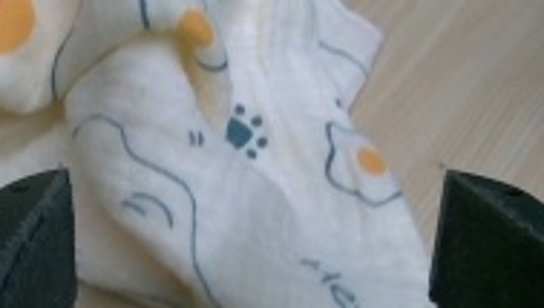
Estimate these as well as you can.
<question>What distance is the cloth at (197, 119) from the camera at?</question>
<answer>Approximately 5.4 in</answer>
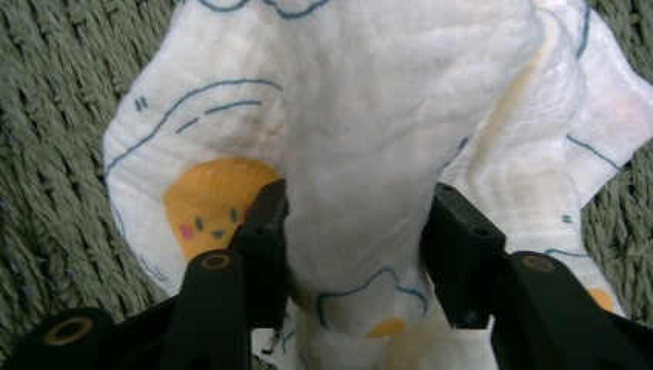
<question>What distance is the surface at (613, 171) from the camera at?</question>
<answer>Approximately 3.5 in</answer>
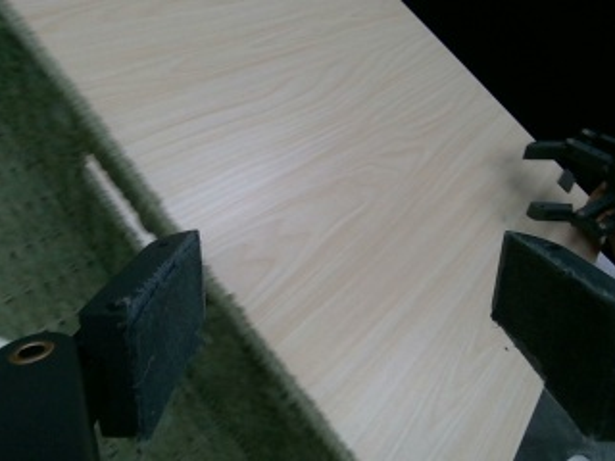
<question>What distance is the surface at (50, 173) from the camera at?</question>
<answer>Approximately 9.8 in</answer>
